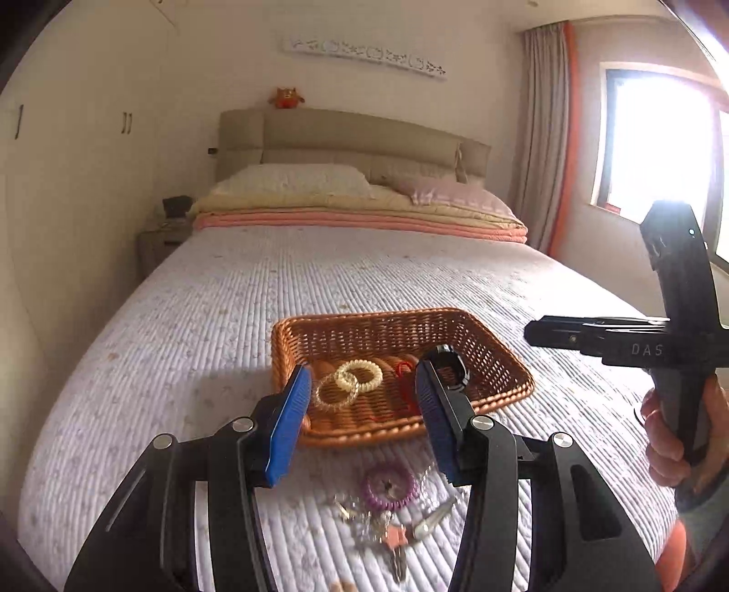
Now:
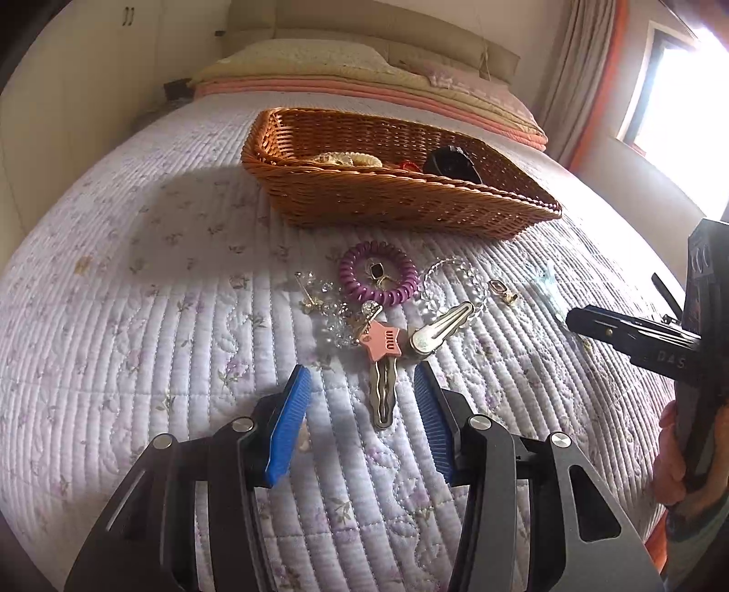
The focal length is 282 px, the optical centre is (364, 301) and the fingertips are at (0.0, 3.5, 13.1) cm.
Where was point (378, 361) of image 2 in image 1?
[394, 549]
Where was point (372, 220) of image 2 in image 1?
[380, 440]
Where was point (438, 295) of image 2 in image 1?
[431, 492]
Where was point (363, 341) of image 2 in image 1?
[383, 540]
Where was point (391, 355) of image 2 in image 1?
[402, 545]
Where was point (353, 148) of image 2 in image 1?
[355, 348]
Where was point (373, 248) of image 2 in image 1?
[384, 466]
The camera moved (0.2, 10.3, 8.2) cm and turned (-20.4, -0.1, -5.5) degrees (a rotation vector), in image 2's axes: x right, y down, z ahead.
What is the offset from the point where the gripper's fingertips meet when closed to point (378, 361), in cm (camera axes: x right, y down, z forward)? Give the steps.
Same point in image 1: (394, 549)
Lens distortion: too large to triangulate
Depth ~ 13.6 cm
Right of the camera = (x - centre x) * depth / focal length = (378 - 364) * 13.6 / 282 = 0.7 cm
Down from the camera = (y - centre y) * depth / focal length = (361 - 301) * 13.6 / 282 = 2.9 cm
Offset = (right, down, depth) - fingertips = (0.7, 2.9, 13.6) - (0.0, 3.5, 13.1) = (0.7, -0.6, 0.5) cm
Between the fingers? maybe
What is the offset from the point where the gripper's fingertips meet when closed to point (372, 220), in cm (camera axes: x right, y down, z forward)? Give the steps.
Same point in image 1: (380, 440)
Lens distortion: too large to triangulate
Depth ~ 20.8 cm
Right of the camera ~ 0.6 cm
Down from the camera ~ -6.2 cm
Offset = (right, down, depth) - fingertips = (0.6, -6.2, 20.8) - (0.0, 3.5, 13.1) = (0.6, -9.7, 7.7) cm
Between the fingers? no
